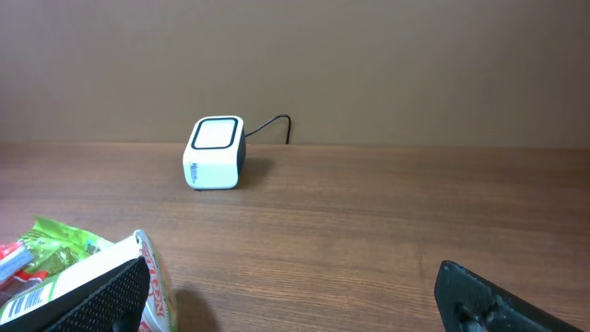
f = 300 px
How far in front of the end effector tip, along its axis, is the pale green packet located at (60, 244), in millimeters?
198
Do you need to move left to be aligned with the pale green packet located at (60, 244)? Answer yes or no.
yes
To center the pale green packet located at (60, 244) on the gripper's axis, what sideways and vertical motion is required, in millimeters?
left 268 / down 154
